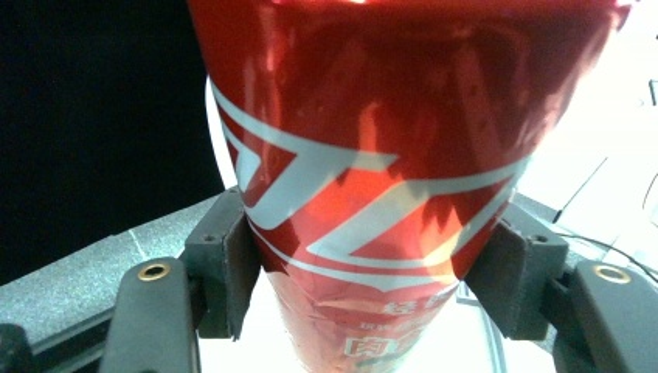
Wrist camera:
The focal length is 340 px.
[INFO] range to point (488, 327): 17.9 centimeters
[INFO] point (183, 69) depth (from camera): 93.7 centimeters
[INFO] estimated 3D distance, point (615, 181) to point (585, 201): 35.3 centimeters
